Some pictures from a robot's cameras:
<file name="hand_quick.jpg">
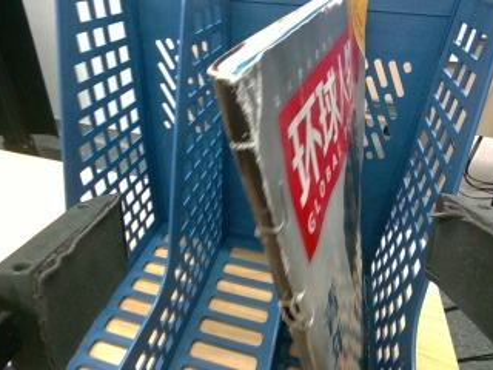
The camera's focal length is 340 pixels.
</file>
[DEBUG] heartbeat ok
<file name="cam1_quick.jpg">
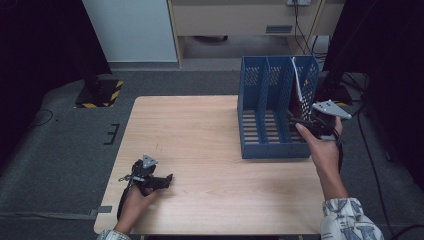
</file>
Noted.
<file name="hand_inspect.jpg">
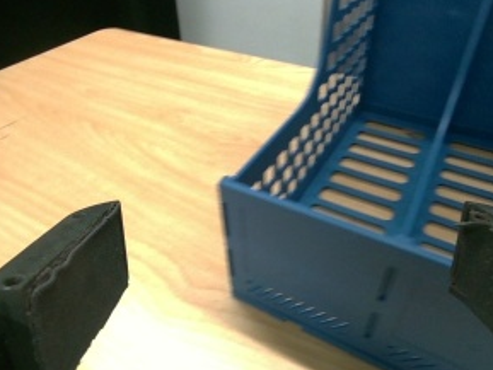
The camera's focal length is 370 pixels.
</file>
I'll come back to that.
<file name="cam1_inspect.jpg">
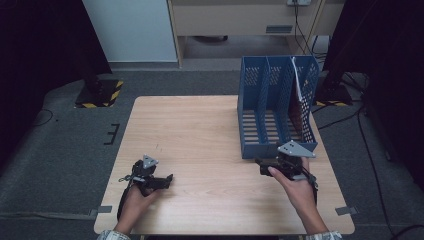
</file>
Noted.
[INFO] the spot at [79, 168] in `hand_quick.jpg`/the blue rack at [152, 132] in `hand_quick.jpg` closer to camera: the spot at [79, 168] in `hand_quick.jpg`
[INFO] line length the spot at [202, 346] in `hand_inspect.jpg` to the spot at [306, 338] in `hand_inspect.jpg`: 6.0 cm
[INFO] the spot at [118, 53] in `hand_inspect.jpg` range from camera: 55.5 cm
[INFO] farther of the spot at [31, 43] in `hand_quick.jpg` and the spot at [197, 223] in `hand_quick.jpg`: the spot at [31, 43] in `hand_quick.jpg`
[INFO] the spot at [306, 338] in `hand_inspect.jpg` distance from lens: 21.1 cm
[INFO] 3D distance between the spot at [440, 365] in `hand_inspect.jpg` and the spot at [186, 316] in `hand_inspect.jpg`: 14.0 cm
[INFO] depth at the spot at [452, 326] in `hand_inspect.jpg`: 15.2 cm
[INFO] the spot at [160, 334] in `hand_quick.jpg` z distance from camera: 24.7 cm
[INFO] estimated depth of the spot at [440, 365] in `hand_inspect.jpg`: 17.0 cm
